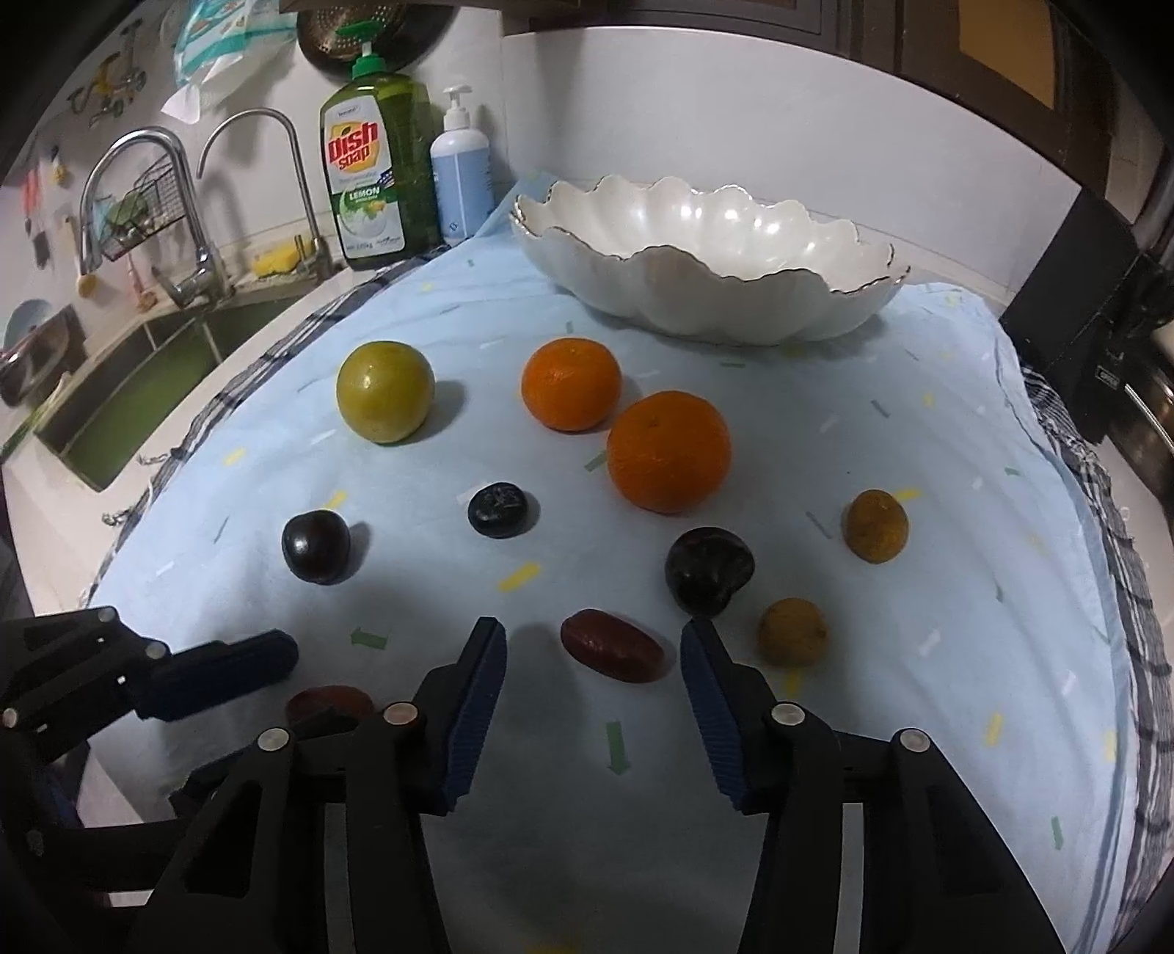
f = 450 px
Prompt: Tell me how far it is between the dark red oblong fruit at 596,637 and the blue cloth at 935,641.
Response: 12.8 cm

Prompt: between the green fruit at 385,385 and the dark red oblong fruit at 596,637 which is further from camera
Response: the green fruit

Prompt: Give an estimate of the overall length of the dark red oblong fruit at 596,637.
Response: 3.2 cm

